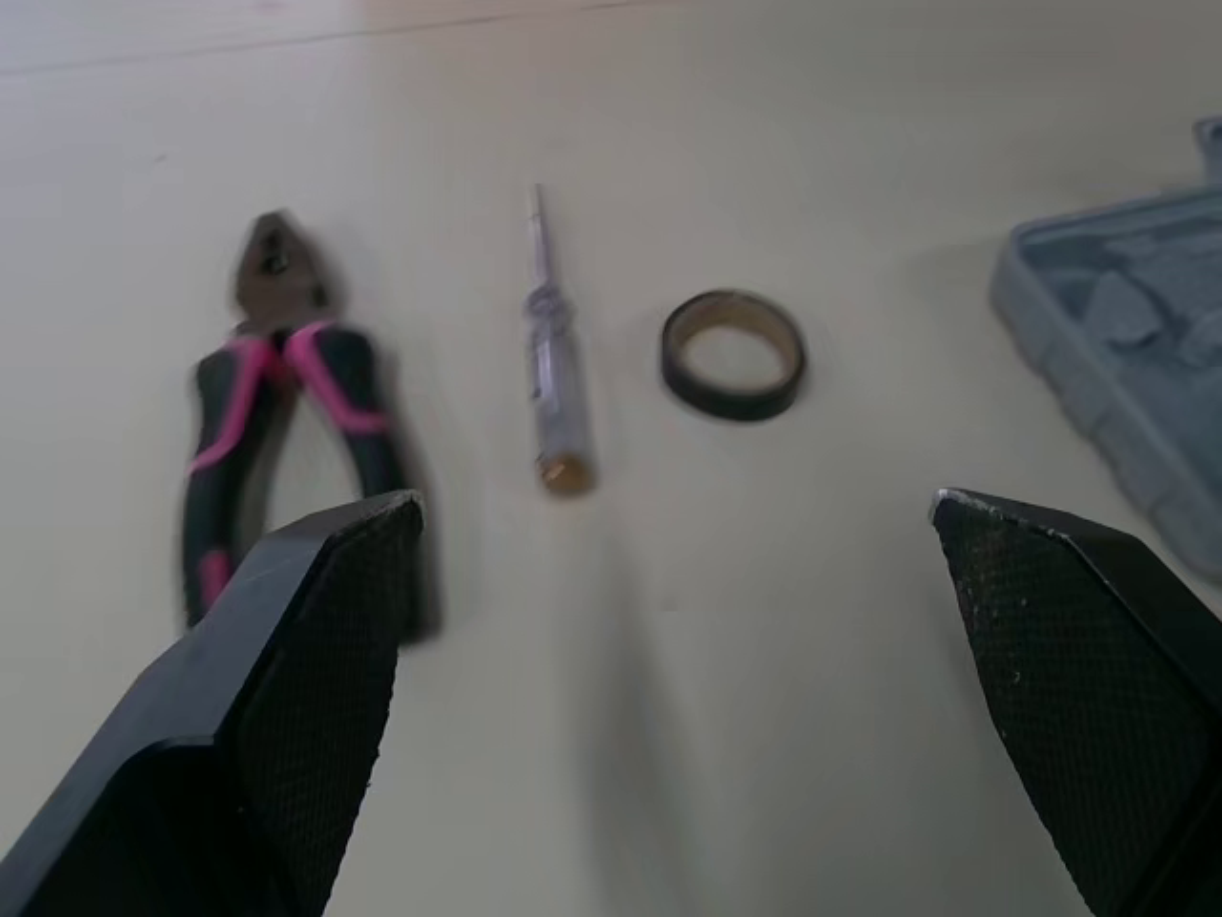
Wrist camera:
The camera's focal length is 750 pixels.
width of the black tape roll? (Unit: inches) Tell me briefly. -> Just about 1.6 in.
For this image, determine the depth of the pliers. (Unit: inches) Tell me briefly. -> Roughly 8.2 in.
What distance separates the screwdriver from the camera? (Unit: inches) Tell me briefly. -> Estimated at 8.1 in.
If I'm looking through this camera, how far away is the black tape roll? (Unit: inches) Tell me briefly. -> About 9.0 in.
